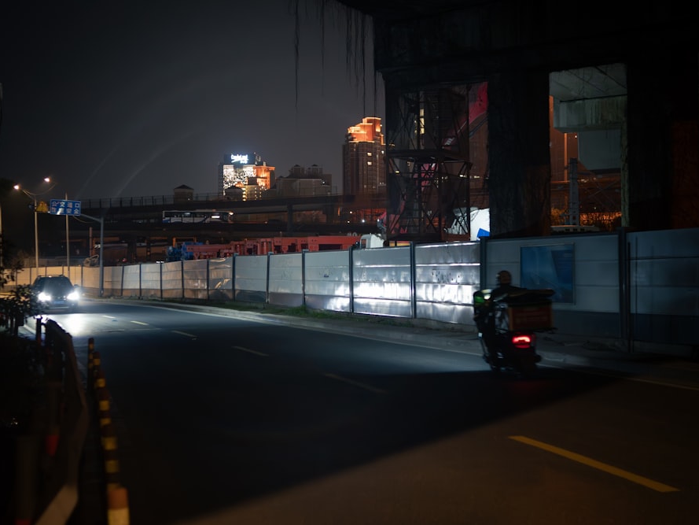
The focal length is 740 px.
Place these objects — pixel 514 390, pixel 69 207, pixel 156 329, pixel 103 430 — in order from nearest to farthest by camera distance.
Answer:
pixel 103 430 < pixel 514 390 < pixel 156 329 < pixel 69 207

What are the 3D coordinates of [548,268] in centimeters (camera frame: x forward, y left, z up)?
(1699, -461, -15)

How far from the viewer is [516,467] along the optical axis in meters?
6.74

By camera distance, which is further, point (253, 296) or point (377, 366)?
point (253, 296)

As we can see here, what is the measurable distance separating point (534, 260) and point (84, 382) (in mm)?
10417

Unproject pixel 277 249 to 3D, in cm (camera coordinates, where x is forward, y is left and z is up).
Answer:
(5837, 570, 99)

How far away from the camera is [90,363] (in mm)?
9792

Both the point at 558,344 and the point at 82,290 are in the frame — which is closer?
the point at 558,344

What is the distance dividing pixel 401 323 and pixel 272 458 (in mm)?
15531

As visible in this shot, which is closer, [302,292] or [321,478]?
[321,478]

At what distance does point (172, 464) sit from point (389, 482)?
86.4 inches

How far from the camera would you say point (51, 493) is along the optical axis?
15.0 feet

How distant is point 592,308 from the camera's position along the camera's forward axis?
15.7 m

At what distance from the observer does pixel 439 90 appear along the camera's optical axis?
4479cm

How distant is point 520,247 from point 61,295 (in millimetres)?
24262

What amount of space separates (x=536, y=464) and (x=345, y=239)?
2109 inches

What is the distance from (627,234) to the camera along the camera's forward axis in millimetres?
14897

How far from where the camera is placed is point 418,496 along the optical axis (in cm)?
594

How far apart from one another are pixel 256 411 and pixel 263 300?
79.5 feet

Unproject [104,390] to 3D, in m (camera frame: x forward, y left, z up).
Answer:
(7.18, 2.37, -1.24)

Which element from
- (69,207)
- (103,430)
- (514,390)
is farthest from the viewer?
(69,207)

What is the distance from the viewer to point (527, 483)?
6.23m

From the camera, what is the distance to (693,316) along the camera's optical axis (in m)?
13.4
